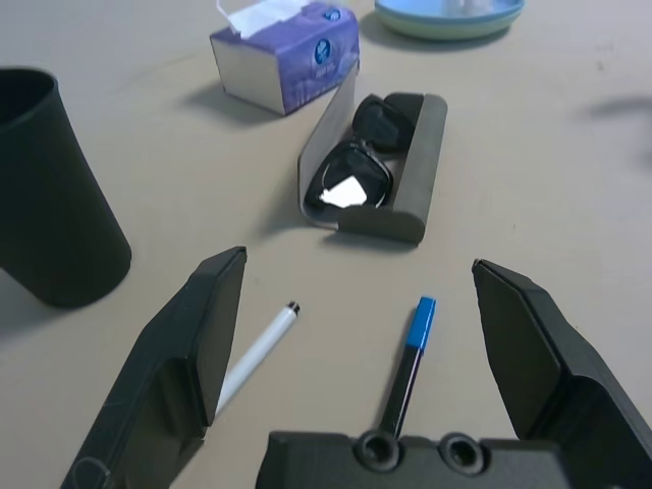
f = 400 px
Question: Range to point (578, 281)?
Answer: Approx. 24.3 cm

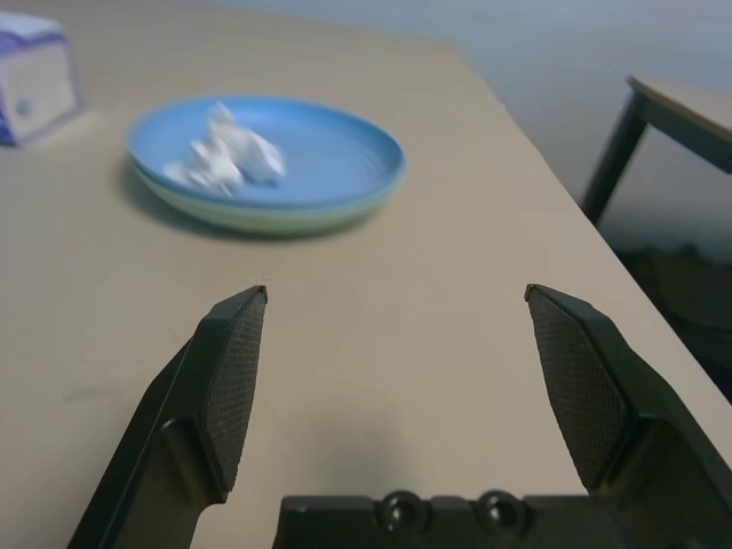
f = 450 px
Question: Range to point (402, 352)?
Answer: Approx. 23.7 cm

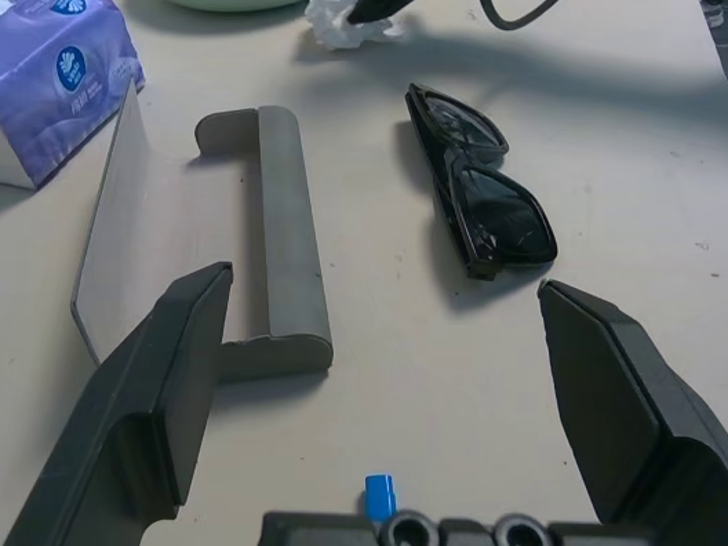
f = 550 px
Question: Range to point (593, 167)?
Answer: Approx. 30.8 cm

